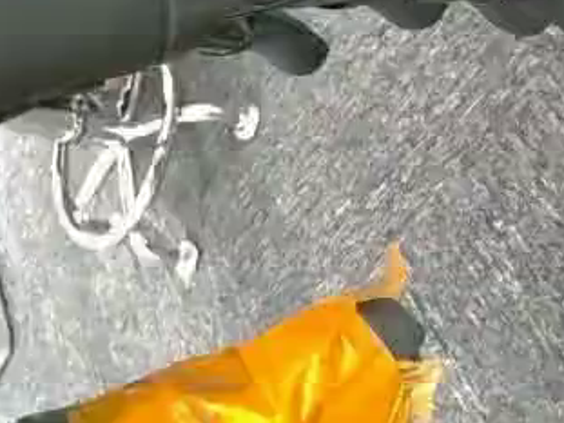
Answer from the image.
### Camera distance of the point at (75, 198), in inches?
about 52.1 in

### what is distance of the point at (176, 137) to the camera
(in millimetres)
about 1128 mm

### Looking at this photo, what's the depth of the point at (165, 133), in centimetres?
about 112.1 cm

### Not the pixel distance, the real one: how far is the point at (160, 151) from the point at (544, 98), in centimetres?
about 60.6 cm

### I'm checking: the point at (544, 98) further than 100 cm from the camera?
no

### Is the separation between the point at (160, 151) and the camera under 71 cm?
no

